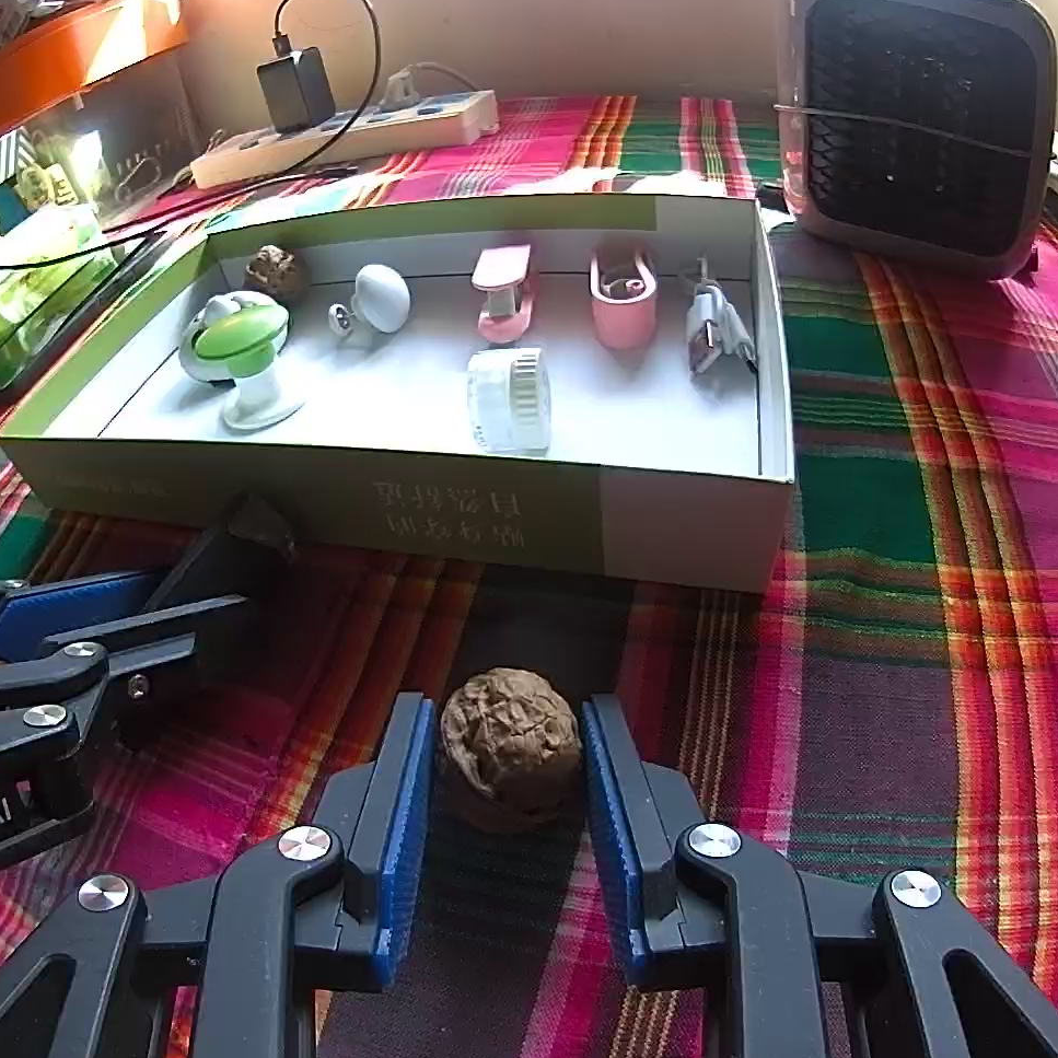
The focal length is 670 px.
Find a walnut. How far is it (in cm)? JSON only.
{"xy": [507, 756], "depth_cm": 10.4}
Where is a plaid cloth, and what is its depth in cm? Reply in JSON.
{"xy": [1054, 648], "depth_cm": 11.8}
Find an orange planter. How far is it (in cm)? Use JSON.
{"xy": [76, 49], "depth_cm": 36.7}
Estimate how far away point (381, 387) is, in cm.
21.6
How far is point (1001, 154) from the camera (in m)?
0.166
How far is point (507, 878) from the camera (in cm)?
11.4
